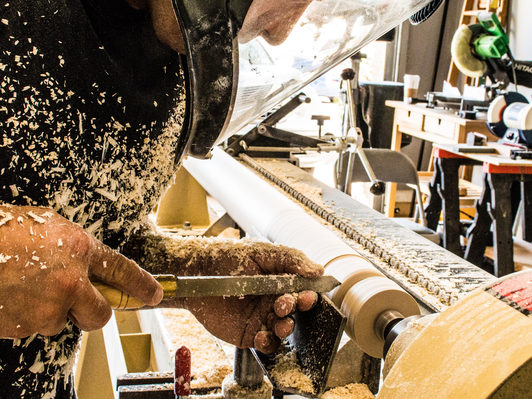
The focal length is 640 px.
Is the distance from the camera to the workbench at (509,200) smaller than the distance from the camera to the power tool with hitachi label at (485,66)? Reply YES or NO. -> YES
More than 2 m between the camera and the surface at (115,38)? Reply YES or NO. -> NO
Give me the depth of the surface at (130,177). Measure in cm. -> 89.7 cm
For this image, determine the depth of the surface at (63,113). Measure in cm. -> 83.0 cm
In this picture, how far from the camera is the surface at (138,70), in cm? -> 87.5 cm
